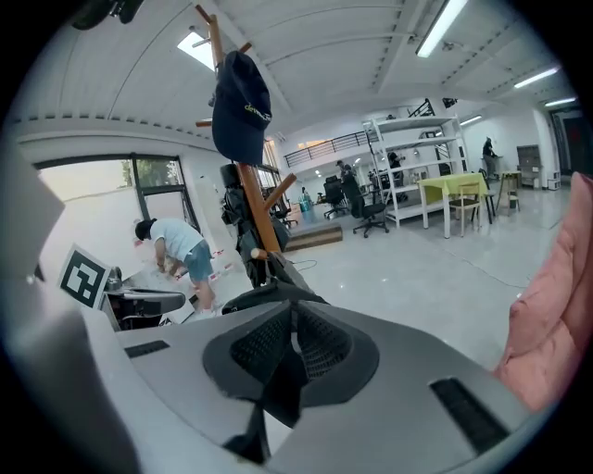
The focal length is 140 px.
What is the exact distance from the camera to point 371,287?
3.744 feet

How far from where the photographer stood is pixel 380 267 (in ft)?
4.48

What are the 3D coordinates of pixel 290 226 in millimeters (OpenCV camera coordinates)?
(-179, -221, 3916)

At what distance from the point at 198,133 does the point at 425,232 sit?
4336 mm

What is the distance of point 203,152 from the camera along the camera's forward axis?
2412mm

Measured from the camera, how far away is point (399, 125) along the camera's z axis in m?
1.82

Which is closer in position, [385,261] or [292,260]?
[385,261]

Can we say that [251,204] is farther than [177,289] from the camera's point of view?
No

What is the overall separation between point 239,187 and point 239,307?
0.24 m

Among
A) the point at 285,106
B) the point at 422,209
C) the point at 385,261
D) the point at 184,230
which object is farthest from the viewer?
the point at 285,106

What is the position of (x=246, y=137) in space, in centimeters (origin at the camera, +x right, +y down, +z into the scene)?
(-9.6, -18.6, 22.8)

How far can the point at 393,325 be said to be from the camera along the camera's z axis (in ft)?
0.20

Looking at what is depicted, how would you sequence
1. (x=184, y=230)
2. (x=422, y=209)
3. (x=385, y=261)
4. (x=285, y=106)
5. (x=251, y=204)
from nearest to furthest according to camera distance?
(x=251, y=204), (x=184, y=230), (x=385, y=261), (x=422, y=209), (x=285, y=106)

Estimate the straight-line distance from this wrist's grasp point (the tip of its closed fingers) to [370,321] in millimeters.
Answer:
63

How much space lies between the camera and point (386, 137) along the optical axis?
213.4cm

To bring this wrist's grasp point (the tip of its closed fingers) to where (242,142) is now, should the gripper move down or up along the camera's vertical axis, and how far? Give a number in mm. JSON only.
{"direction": "up", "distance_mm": 228}

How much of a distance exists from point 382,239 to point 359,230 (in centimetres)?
61.9

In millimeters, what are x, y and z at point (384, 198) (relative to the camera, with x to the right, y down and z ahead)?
(1845, -747, 2600)

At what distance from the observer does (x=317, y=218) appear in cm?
381.5

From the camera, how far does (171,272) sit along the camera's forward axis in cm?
140.5

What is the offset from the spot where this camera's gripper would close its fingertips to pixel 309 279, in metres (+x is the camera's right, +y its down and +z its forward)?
(0.160, 0.473, 1.475)

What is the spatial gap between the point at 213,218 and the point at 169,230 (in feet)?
4.21

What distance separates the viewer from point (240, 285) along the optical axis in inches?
72.28

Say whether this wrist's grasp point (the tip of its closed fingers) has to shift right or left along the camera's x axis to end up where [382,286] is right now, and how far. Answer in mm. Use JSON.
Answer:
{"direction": "right", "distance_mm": 775}

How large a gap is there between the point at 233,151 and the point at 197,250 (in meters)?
1.26

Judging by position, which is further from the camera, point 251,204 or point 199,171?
point 199,171

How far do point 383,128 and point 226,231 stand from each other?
3322mm
